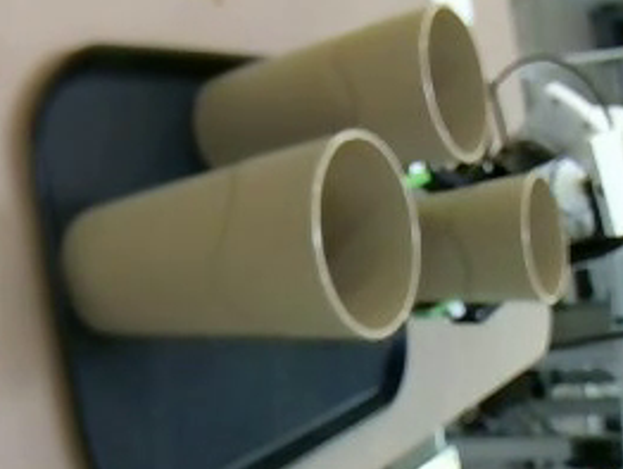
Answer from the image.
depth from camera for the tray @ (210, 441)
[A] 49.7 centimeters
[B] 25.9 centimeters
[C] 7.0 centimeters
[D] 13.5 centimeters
A
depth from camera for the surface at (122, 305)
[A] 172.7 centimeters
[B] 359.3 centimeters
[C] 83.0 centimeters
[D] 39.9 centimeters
D
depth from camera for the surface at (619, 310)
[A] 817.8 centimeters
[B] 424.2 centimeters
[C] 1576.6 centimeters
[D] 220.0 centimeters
D
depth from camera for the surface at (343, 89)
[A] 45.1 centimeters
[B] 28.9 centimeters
A
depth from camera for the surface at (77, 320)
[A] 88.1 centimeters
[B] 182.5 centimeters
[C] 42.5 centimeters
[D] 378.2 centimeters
C
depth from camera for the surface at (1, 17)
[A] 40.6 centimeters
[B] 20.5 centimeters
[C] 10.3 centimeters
A
